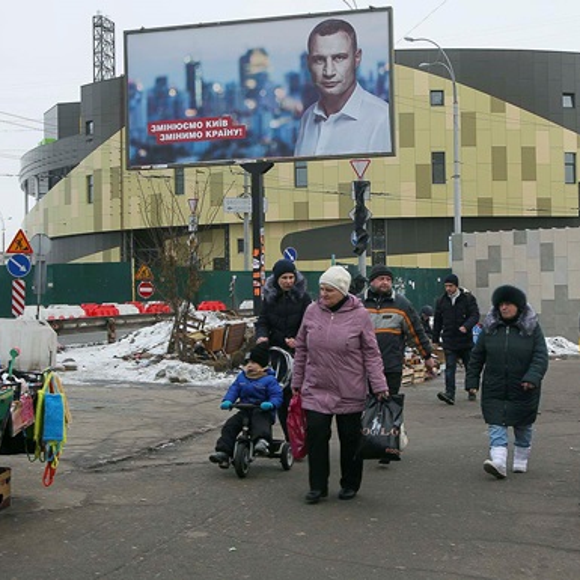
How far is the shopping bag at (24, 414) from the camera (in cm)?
698.0
